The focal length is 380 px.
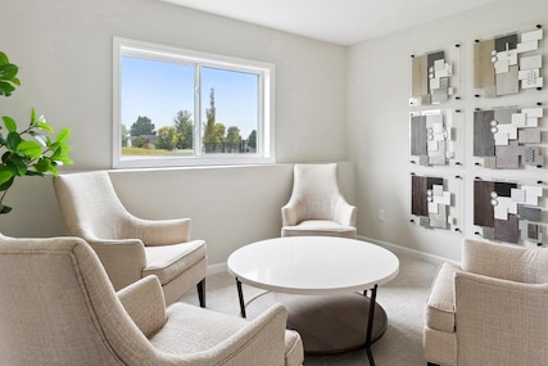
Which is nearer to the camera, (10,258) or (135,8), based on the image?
(10,258)

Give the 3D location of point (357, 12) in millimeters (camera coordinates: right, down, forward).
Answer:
(769, -1572, 3315)

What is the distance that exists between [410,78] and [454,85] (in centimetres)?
51

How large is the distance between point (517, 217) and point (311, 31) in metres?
2.64

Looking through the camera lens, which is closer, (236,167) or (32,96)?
(32,96)

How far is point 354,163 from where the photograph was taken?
4.47 m

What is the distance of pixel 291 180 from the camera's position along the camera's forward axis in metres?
3.92

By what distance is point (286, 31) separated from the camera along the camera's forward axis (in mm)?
3933

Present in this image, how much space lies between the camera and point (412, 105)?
12.3ft

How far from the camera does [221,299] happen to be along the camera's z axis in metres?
2.95

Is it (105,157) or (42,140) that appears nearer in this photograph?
(42,140)

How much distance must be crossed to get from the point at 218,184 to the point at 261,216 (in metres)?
0.56

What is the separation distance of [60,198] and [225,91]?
184 centimetres

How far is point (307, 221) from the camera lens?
3.66 m

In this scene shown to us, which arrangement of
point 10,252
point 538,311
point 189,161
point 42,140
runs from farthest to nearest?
point 189,161 → point 42,140 → point 538,311 → point 10,252

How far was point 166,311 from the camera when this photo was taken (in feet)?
5.50

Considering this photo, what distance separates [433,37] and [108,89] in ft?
9.79

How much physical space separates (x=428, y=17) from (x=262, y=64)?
1685 mm

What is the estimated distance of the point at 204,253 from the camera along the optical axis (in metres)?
2.73

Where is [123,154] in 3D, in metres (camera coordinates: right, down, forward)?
(-1.25, -0.25, 3.25)

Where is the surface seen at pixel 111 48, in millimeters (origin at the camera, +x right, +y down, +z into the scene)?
(-1295, -1083, 3021)

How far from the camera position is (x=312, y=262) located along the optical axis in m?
2.17

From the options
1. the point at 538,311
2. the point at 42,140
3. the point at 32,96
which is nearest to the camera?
the point at 538,311
